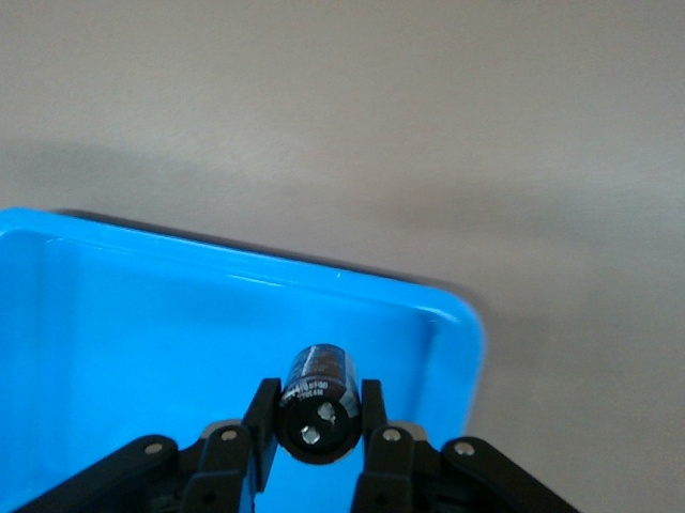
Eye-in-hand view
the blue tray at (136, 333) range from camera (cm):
30
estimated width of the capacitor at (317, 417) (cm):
3
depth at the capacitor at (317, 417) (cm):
14
